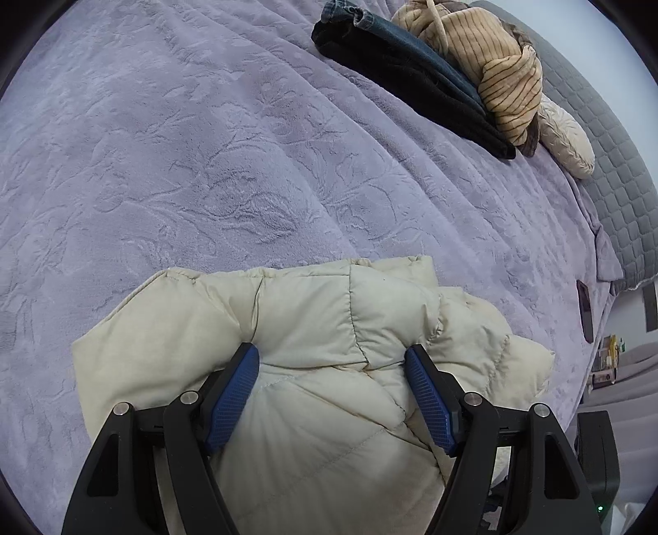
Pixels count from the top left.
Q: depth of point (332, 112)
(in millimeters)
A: Depth: 197 millimeters.
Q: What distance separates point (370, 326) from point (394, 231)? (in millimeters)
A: About 91 millimeters, straight-line.
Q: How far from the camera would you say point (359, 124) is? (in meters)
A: It's about 0.208 meters away.
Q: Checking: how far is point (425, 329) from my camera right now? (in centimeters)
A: About 12.4 centimeters.
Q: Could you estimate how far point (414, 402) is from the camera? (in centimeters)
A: Somewhere near 10.8 centimeters.
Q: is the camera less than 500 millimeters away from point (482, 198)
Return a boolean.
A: true
